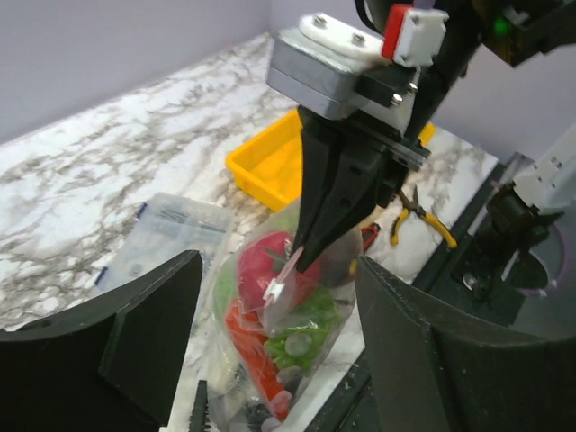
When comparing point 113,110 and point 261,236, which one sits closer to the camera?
point 261,236

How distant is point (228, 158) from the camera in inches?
23.55

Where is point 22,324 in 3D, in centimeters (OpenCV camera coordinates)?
(-35.1, 13.7, 45.7)

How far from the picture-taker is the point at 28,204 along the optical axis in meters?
0.571

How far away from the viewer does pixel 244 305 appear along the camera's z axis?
0.316 m

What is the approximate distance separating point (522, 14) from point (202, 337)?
46.4cm

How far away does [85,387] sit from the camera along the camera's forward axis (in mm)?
64

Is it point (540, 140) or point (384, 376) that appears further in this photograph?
point (540, 140)

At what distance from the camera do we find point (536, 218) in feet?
1.590

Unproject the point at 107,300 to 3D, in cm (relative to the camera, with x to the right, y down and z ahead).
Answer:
(-4.8, 2.1, 9.2)

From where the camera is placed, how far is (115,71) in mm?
740

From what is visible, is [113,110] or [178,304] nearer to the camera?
[178,304]

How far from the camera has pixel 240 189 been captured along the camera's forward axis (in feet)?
2.100

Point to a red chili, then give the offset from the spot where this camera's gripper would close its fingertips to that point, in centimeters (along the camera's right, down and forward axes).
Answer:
[256,360], offset (-2.6, 11.5, 18.6)

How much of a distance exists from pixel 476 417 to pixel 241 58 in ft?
3.244

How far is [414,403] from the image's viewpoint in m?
0.064

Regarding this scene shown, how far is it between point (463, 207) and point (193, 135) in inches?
21.81

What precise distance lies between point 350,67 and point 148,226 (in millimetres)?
483
